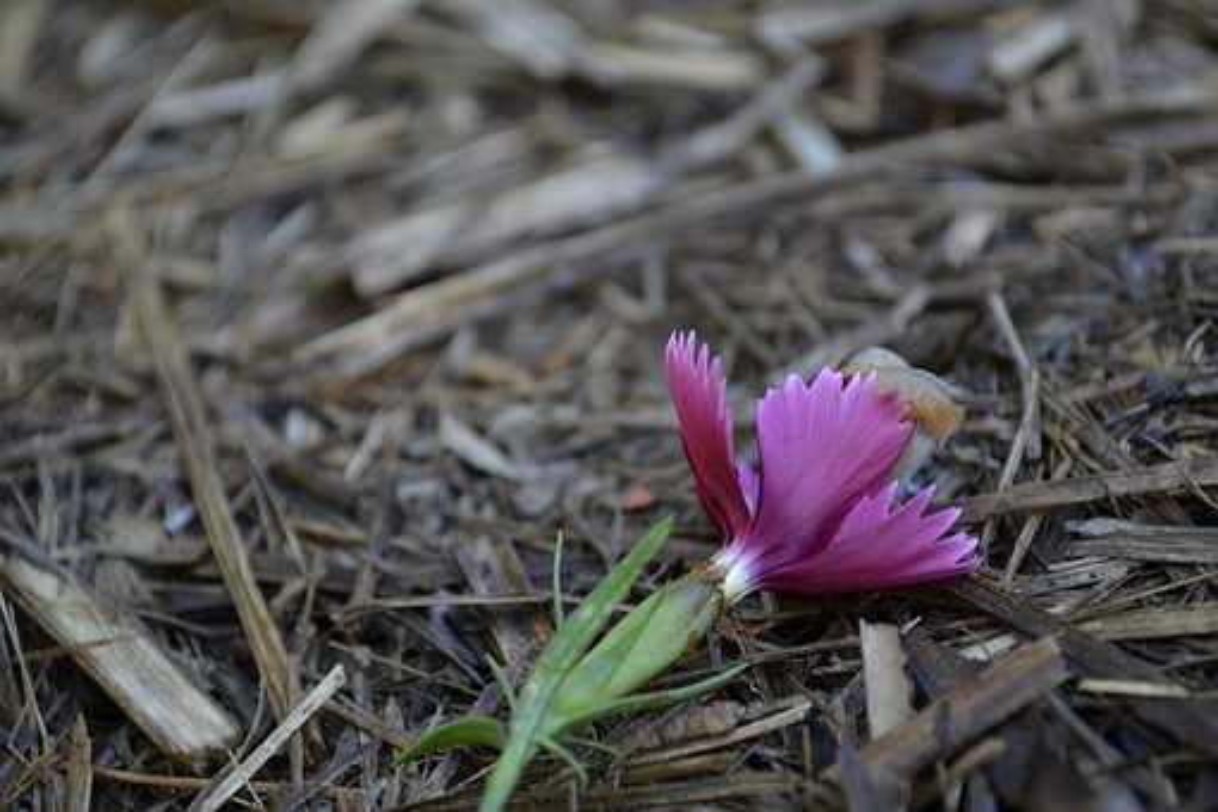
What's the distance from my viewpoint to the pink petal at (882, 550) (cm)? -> around 16.6 cm
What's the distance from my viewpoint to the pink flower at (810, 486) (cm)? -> around 16.8 cm
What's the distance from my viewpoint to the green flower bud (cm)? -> around 16.3 cm
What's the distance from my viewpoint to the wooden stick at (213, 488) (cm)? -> around 20.6 cm
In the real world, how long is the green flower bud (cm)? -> around 1.8 cm
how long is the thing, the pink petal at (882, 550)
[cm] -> around 1.8 cm
